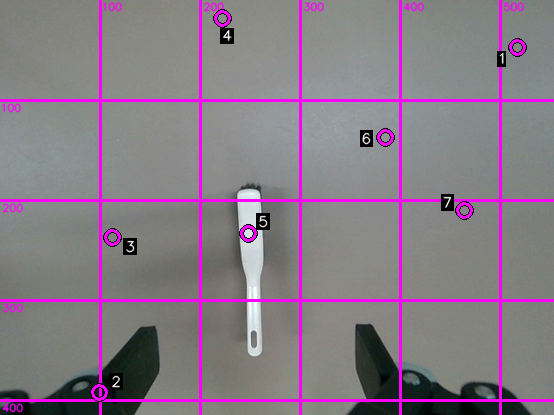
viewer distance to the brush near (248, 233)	22.3 in
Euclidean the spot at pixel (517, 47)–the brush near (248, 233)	21.4 in
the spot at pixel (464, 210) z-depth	23.6 in
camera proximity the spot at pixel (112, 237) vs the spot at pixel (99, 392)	the spot at pixel (99, 392)
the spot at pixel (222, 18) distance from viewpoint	21.5 in
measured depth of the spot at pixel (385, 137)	22.7 in
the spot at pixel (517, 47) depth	21.8 in
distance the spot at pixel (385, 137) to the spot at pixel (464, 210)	7.8 in
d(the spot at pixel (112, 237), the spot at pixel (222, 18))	16.8 in
